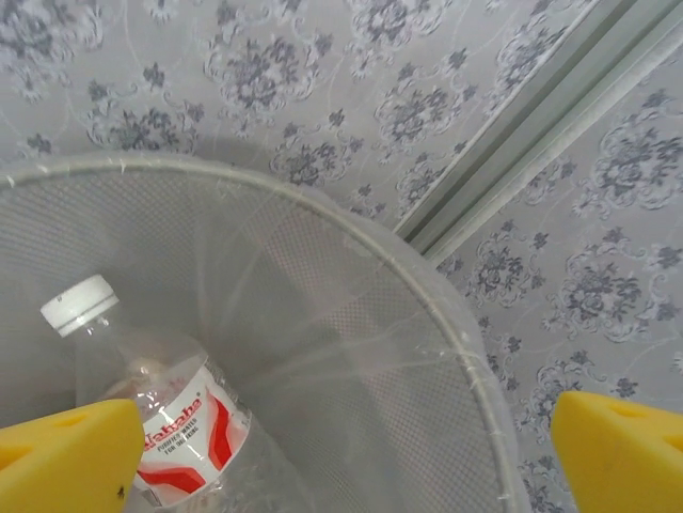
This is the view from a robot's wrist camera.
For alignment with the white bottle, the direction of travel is left.
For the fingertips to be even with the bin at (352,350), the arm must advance 0.144 meters.
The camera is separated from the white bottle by 0.211 meters.
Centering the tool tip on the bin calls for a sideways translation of 0.006 meters to the right.
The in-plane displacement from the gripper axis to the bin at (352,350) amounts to 0.006 meters to the right and 0.093 meters down.
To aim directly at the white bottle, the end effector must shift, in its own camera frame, down.
